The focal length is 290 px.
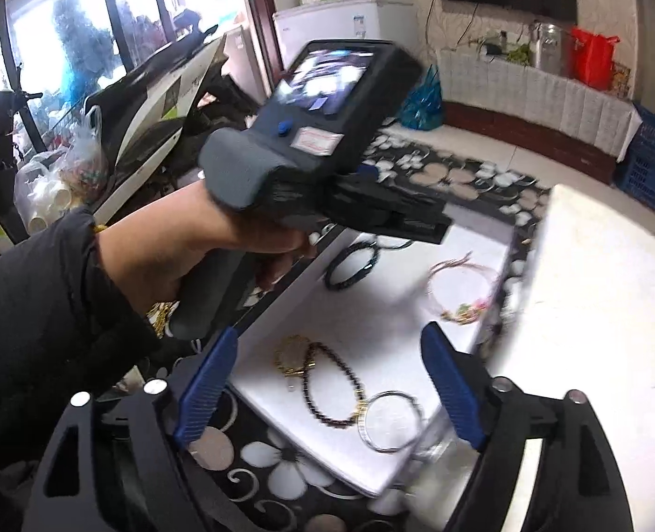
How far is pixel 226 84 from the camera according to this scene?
3.689 feet

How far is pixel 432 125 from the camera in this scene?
1487mm

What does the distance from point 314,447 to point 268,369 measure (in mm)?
80

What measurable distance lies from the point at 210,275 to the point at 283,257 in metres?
0.045

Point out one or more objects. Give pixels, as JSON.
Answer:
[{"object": "silver bangle", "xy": [390, 420]}, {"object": "dark bead bracelet", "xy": [333, 390]}]

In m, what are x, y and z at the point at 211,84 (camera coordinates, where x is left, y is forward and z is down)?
(0.539, 1.060, -0.837)

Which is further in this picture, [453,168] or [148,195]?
[148,195]

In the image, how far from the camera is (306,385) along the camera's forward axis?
0.728 ft

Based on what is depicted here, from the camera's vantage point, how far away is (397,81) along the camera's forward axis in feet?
0.383

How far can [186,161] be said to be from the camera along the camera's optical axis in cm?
113.4

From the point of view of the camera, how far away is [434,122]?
1485 mm

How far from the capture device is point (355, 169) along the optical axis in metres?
0.133

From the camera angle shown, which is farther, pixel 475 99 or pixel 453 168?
pixel 475 99

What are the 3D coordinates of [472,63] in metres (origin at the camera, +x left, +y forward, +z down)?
(-0.773, 1.090, -1.058)

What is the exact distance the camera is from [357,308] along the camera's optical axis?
0.266 m

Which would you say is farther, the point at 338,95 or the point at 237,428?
the point at 237,428

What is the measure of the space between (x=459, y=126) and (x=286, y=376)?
5.727ft

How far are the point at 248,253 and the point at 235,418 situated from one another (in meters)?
0.153
